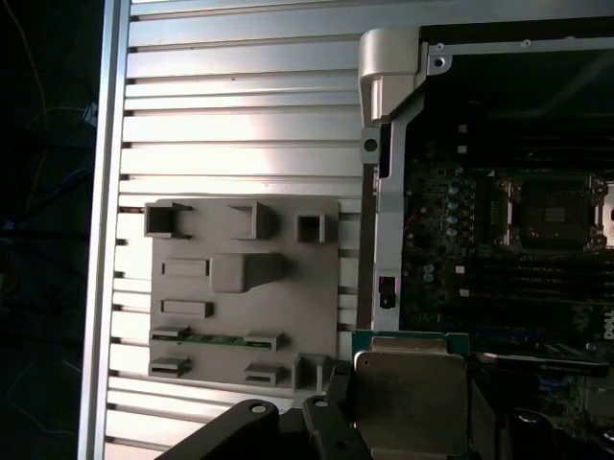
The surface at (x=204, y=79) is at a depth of 16 inches.
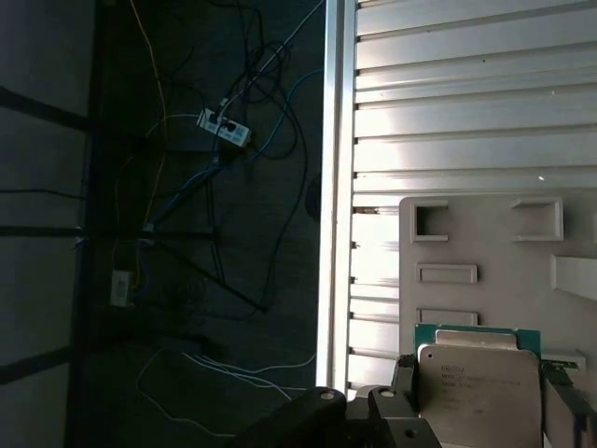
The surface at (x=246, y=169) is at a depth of 49 inches.
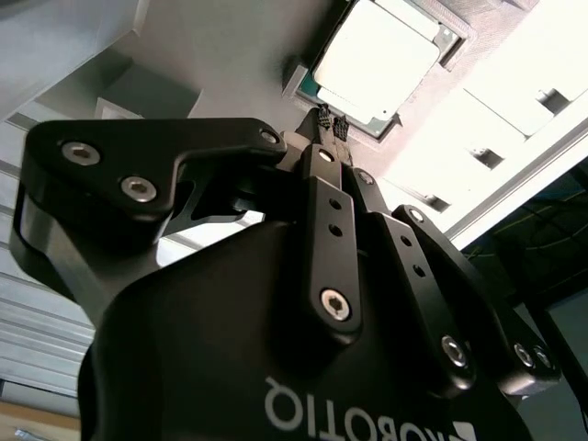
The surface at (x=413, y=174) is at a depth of 8 inches.
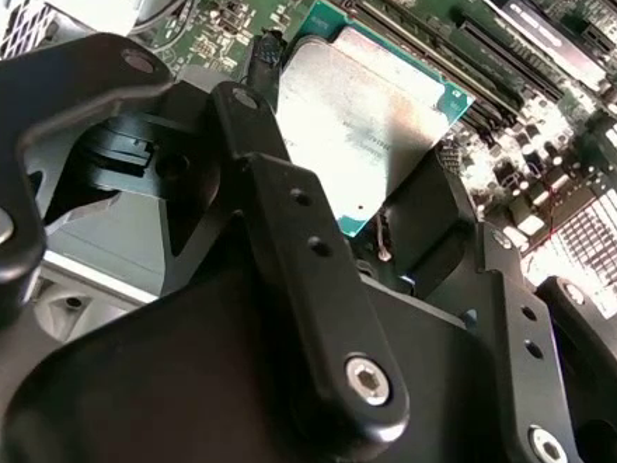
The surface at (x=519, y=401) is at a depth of 3 inches.
